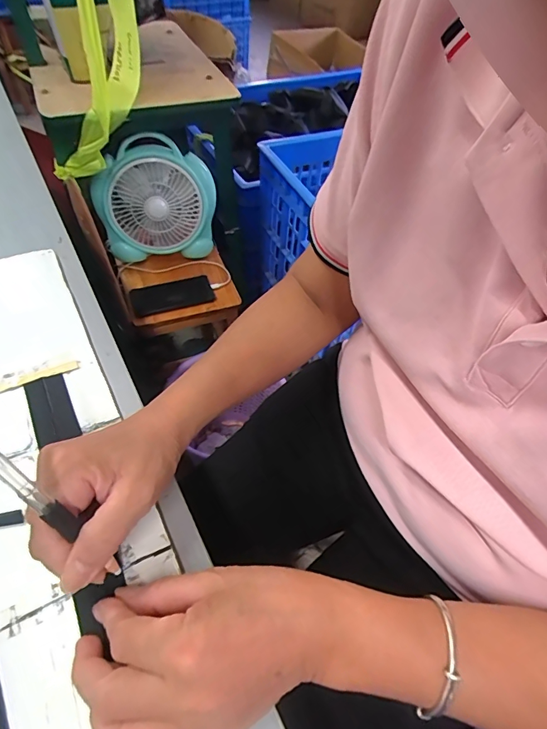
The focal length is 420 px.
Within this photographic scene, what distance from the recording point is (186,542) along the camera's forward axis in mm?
301

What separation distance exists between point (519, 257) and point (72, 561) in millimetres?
273

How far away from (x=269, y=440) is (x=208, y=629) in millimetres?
314

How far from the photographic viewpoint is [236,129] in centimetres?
122.9

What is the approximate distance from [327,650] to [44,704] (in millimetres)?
161

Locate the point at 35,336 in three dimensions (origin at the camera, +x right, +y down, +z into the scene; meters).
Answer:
(-0.282, -0.033, 0.498)

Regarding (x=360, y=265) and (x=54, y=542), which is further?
(x=360, y=265)

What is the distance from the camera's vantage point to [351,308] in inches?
16.03

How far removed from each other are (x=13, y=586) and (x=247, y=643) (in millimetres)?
161

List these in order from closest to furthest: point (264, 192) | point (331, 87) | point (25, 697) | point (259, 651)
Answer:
point (259, 651) → point (25, 697) → point (264, 192) → point (331, 87)

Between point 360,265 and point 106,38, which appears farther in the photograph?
point 106,38

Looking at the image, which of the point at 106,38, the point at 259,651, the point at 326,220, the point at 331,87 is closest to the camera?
the point at 259,651

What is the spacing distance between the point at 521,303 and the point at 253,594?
205 millimetres

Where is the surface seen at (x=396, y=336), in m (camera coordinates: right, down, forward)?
(0.086, -0.019, 0.295)

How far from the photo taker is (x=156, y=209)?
0.84m

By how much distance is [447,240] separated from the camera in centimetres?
23.6

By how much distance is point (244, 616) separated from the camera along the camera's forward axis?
0.706 ft

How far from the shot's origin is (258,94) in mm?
1413

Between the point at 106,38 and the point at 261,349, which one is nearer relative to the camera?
the point at 261,349

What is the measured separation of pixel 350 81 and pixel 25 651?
1.64m

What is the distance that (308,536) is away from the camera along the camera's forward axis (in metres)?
0.50

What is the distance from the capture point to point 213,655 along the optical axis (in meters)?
0.20

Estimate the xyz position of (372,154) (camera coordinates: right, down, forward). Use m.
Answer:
(0.058, -0.123, 0.247)
